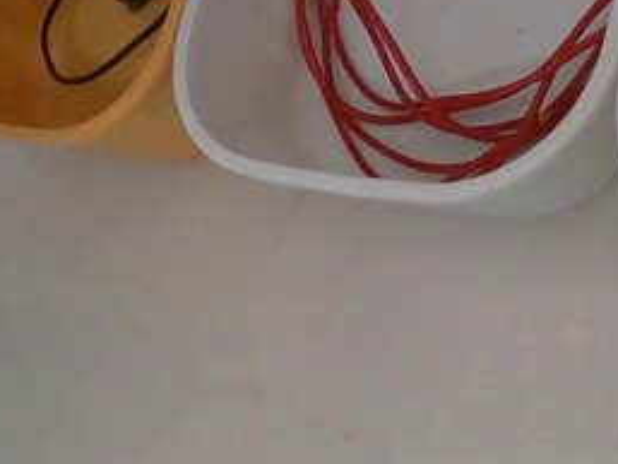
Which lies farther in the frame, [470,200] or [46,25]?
[46,25]

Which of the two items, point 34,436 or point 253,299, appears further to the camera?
point 34,436

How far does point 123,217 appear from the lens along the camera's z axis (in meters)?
0.429

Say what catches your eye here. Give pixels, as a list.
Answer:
- red cables [417,119]

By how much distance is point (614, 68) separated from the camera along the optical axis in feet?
0.789

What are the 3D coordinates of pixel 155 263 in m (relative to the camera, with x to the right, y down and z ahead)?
(-0.064, 0.013, 0.412)

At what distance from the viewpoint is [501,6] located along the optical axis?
34.0 cm

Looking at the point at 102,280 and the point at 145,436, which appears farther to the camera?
the point at 102,280

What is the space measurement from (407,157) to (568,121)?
0.339ft

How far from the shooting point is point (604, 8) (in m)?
0.298

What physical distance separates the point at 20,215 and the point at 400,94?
0.220m

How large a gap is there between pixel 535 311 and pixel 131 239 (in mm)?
193

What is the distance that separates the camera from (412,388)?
32.6 cm

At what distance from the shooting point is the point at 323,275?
36.0cm

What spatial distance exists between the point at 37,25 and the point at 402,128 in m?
0.215

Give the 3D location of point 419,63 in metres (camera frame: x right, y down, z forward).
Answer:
(0.042, -0.063, 0.355)

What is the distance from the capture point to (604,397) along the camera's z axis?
28.5cm

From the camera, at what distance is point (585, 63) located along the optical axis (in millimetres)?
307
